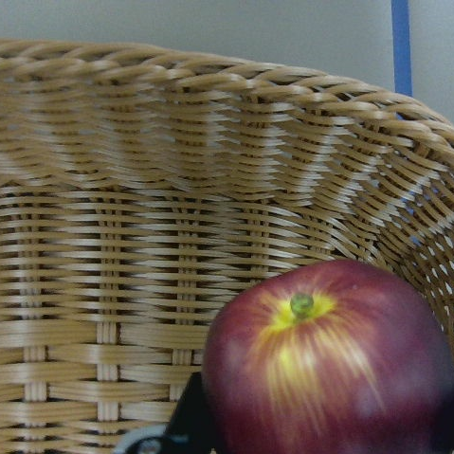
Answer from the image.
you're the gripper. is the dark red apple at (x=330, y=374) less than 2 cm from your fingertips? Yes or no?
no
